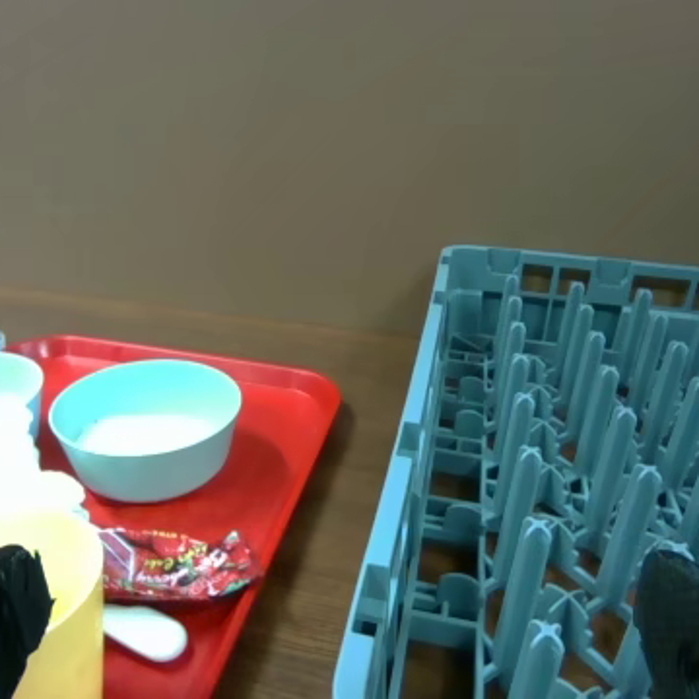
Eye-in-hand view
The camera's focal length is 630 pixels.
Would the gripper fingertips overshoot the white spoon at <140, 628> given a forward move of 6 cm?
No.
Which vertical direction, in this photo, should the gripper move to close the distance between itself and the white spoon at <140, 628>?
Down.
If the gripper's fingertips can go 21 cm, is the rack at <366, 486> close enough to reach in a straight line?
No.
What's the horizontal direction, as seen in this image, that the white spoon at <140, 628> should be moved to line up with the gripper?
Right.
